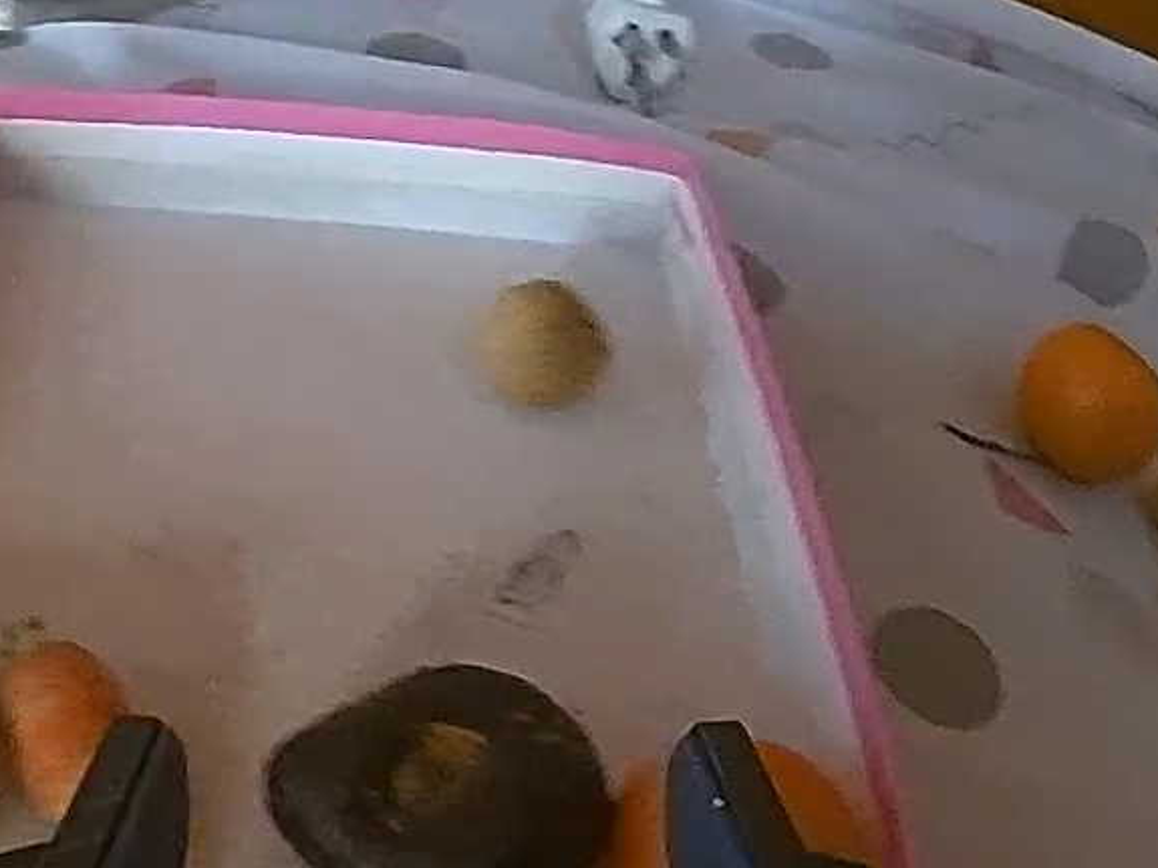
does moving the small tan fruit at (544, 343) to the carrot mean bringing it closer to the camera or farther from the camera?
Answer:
Closer.
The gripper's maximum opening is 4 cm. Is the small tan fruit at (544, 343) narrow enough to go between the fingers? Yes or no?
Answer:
Yes.
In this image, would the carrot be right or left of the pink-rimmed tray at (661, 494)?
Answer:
Left.
